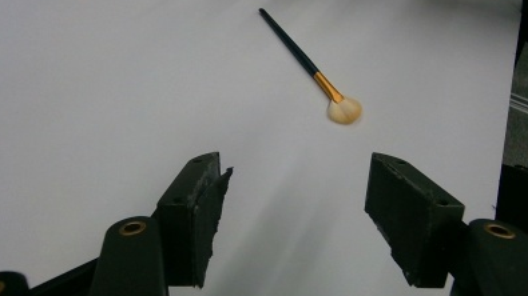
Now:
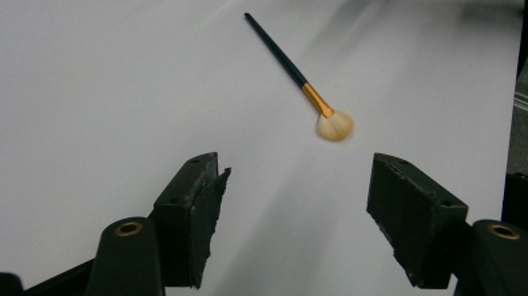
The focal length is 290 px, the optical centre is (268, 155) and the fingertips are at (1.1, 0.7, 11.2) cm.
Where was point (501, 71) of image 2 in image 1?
[499, 65]
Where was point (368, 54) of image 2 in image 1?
[375, 46]
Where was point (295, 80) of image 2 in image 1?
[307, 70]
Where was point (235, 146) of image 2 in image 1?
[241, 138]
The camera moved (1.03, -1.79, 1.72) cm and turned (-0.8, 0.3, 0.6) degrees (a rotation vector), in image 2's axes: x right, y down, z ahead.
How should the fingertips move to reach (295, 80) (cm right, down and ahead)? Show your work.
In image 1: (307, 70)
Lens distortion: small
With the camera's turn undone = (307, 70) rotated by (0.8, -0.3, -0.6) degrees = (305, 65)
Parallax in y = 65 - 80 = -15 px
Pixels from centre = 65 - 155 = -90 px
Depth = (focal length * move down - pixels from centre * move ahead) / parallax = (290 * (-1.79) - (-90) * 1.72) / (-15) = (-519.1 - (-154.8)) / (-15) = -364.3 / (-15) = 24.3 cm
Right of the camera = (x - centre x) * depth / focal length = (295 - 268) * 24.3 / 290 = 2.3 cm
Down from the camera = (y - centre y) * depth / focal length = (80 - 155) * 24.3 / 290 = -6.3 cm
Offset = (right, down, depth) - fingertips = (2.3, -6.3, 24.3) - (1.1, 0.7, 11.2) = (1.2, -7.0, 13.1) cm
Between the fingers? no
